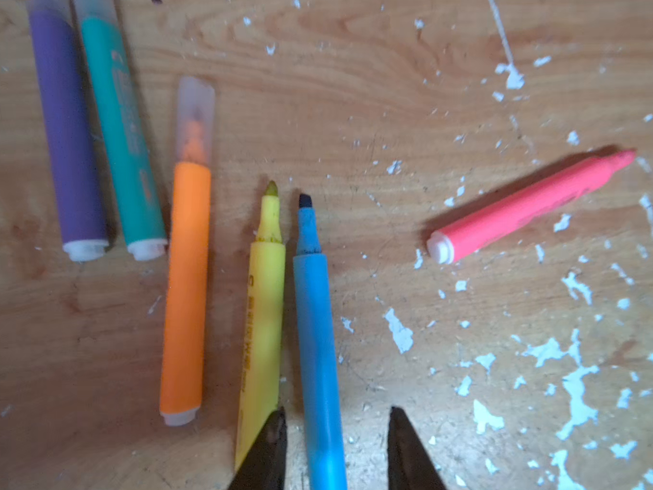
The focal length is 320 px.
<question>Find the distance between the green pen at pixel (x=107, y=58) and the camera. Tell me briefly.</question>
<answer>137 mm, roughly.</answer>
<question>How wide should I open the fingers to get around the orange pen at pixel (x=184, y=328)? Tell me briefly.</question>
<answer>That'd be about 15 mm.</answer>
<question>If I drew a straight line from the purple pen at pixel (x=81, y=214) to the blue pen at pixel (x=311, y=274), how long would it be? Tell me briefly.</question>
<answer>They're about 95 mm apart.</answer>
